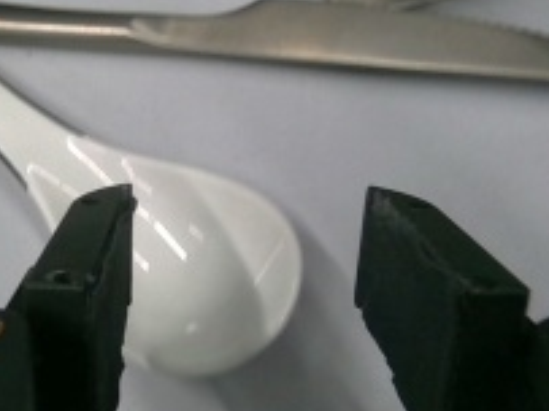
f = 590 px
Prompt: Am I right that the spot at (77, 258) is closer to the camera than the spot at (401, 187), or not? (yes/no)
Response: yes

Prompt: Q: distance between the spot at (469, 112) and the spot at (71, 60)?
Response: ~10.5 centimeters

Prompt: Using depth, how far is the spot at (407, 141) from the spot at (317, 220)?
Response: ~3.0 centimeters

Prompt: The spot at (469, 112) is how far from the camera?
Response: ~14.9 centimeters

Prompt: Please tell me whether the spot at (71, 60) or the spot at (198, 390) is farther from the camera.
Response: the spot at (71, 60)

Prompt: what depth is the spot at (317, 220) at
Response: ~13.8 centimeters

